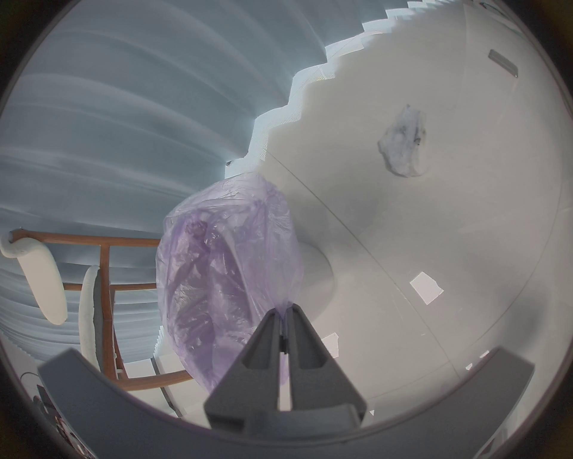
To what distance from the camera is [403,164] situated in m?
0.217

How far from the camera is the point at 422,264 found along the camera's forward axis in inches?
8.26

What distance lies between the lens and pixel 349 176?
0.306 metres

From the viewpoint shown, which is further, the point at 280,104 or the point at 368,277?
the point at 280,104

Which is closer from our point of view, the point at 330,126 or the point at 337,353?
the point at 337,353

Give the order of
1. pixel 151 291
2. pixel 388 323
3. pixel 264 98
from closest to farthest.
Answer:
1. pixel 388 323
2. pixel 264 98
3. pixel 151 291

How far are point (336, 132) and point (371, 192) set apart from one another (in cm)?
18.1

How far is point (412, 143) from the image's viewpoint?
0.598 ft

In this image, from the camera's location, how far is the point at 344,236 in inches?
11.88

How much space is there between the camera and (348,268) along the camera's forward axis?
0.949 feet

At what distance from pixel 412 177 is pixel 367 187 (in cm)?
9.2

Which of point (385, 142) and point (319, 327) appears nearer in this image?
point (385, 142)

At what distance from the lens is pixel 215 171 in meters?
0.494

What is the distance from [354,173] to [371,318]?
0.965 ft

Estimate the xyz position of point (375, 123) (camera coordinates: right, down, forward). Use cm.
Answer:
(20.4, -24.2, 27.5)

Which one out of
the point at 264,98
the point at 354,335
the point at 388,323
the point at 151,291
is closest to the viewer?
the point at 388,323

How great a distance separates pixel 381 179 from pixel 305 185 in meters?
0.175

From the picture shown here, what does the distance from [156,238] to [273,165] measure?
0.476m

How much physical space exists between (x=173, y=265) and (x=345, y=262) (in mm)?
293

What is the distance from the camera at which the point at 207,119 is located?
12.91 inches

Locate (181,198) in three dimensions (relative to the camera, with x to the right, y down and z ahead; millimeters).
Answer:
(-408, -126, 527)

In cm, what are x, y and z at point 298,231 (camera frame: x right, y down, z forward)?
(3.2, 0.2, 36.7)

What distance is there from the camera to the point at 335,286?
30.0 cm
